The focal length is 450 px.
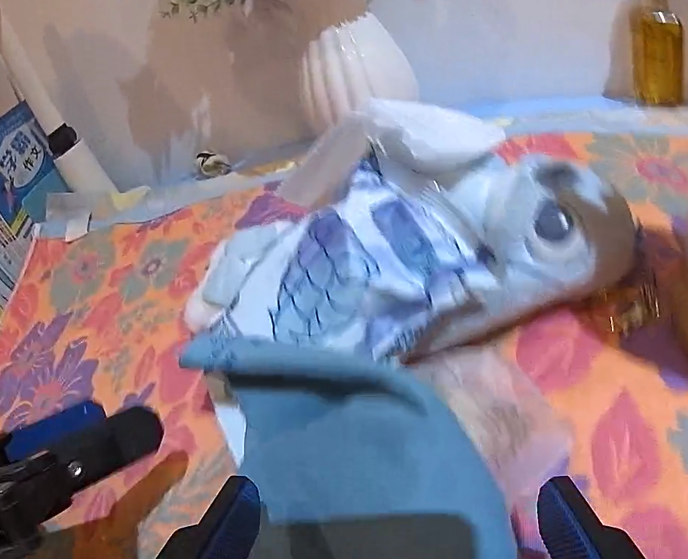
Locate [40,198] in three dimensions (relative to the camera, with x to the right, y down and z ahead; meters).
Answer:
(-0.386, -0.121, 0.478)

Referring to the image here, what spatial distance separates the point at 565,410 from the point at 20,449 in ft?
0.82

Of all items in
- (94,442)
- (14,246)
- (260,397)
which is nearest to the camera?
(94,442)

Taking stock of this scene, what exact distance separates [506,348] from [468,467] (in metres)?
0.08

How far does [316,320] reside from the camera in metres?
0.16

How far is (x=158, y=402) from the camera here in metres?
0.23

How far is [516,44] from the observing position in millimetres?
366

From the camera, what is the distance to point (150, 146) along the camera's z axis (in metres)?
0.52

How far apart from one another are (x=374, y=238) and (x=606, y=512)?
126 millimetres

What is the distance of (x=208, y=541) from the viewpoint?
78mm

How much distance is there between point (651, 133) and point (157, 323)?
15.00 inches

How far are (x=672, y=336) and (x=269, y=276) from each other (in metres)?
0.17

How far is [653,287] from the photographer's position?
17.5 cm

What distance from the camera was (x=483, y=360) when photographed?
177 millimetres

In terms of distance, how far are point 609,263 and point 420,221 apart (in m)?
0.08

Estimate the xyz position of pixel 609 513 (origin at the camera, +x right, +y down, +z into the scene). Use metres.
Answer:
(0.086, 0.073, 0.113)

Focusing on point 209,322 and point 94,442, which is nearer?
point 94,442

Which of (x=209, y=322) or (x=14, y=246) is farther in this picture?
(x=14, y=246)

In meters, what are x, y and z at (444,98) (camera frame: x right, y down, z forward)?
(0.094, -0.184, 0.419)

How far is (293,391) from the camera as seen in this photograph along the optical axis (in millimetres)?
151

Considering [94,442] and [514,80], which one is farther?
[514,80]

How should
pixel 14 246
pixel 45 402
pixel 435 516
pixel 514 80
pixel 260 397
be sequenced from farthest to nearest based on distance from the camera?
pixel 14 246
pixel 514 80
pixel 45 402
pixel 260 397
pixel 435 516

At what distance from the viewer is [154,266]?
350mm
